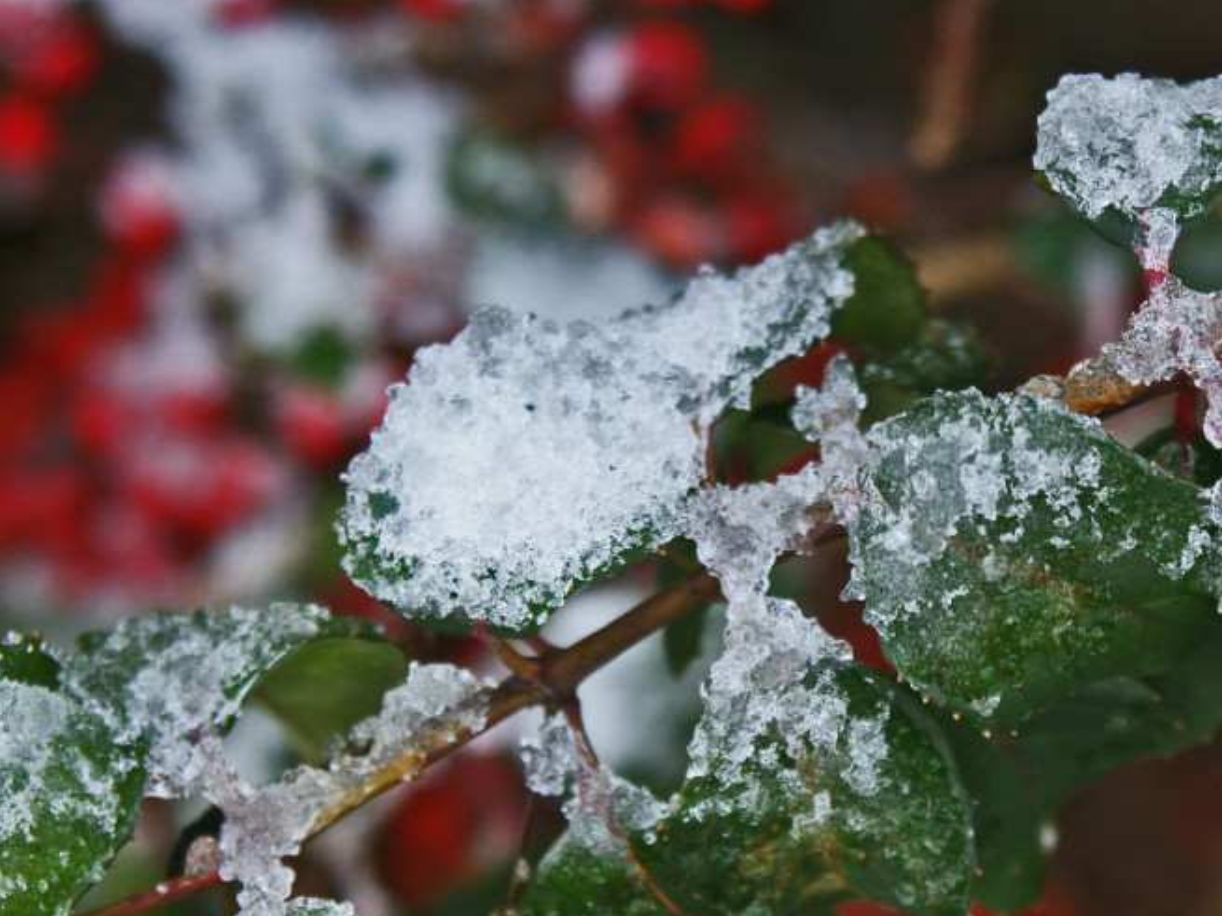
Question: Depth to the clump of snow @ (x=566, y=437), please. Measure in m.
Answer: 0.106 m

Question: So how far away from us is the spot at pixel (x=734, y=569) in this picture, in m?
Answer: 0.105 m

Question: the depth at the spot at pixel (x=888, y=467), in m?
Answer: 0.101 m

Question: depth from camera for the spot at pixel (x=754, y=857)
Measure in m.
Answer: 0.105 m

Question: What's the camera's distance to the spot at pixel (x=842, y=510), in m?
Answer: 0.104 m

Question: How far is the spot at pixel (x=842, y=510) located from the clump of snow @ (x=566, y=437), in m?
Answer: 0.016 m

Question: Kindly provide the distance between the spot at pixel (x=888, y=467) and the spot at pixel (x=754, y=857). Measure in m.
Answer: 0.023 m

